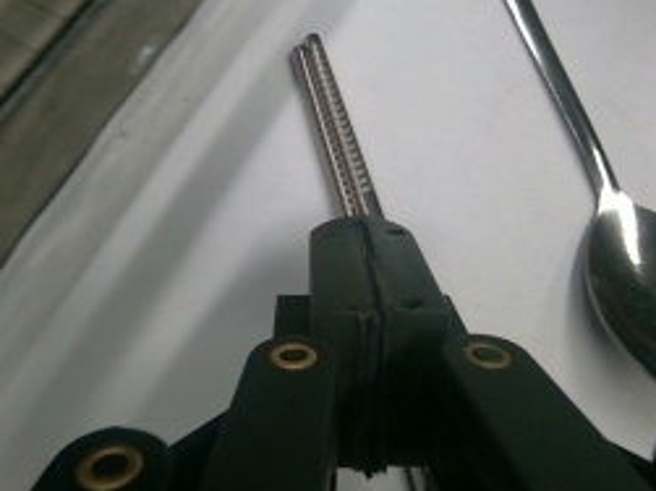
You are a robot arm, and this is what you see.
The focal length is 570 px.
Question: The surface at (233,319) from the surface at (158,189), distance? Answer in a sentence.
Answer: The distance of the surface at (233,319) from the surface at (158,189) is about 3.2 cm.

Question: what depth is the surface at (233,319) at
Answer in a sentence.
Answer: The photo places the surface at (233,319) at a depth of 11.1 cm.

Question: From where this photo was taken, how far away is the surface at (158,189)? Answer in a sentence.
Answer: Along the camera's viewing axis, the surface at (158,189) is 11.6 cm out.

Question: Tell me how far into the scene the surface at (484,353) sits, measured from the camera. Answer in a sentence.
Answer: In camera coordinates, the surface at (484,353) has a depth of 7.2 cm.

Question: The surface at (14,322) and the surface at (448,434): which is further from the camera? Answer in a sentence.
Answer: Of the pair the surface at (14,322) and the surface at (448,434), the one farther out is the surface at (14,322).

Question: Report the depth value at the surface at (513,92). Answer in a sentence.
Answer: In this image, the depth of the surface at (513,92) is roughly 13.8 cm.

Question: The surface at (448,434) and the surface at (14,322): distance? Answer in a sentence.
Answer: The surface at (14,322) lies at a distance from the surface at (448,434) of about 8.2 cm.

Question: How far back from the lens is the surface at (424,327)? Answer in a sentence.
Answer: The surface at (424,327) lies at roughly 7.6 cm from the camera.

